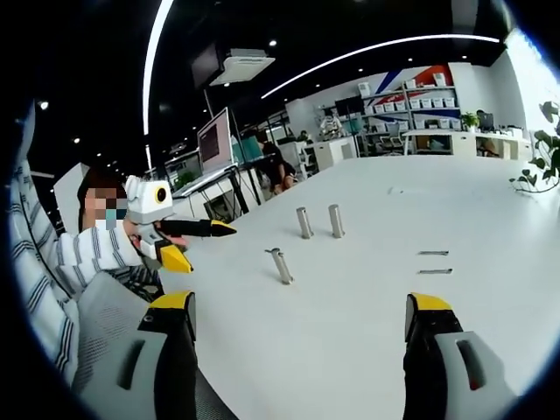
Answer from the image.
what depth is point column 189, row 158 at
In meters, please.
4.590 meters
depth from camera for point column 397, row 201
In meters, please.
0.417 meters
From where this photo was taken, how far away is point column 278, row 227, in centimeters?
48.1 centimeters
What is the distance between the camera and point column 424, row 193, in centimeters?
40.8 centimeters
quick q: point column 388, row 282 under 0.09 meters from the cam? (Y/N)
N
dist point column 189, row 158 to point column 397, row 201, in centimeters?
551.0 centimeters
